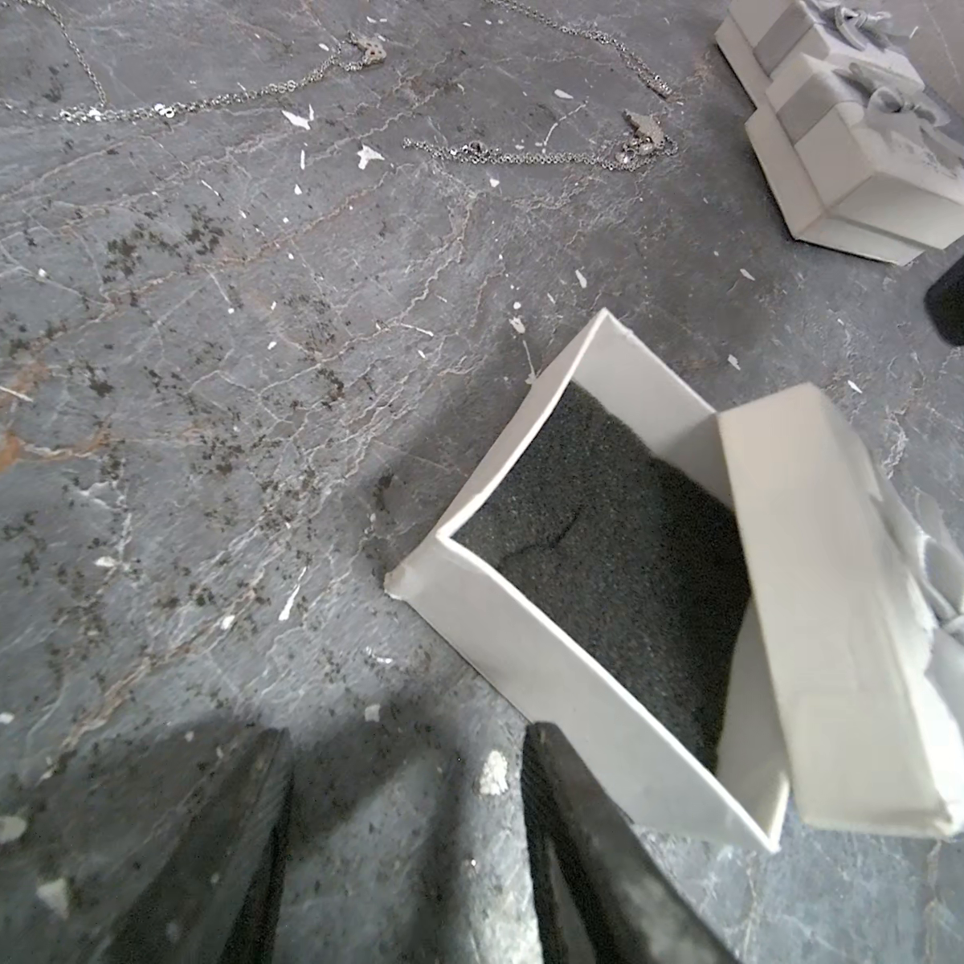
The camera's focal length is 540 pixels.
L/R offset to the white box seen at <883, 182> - right: 19 cm
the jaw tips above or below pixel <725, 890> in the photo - above
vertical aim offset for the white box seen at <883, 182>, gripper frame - up: 8 cm
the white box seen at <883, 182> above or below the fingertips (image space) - above
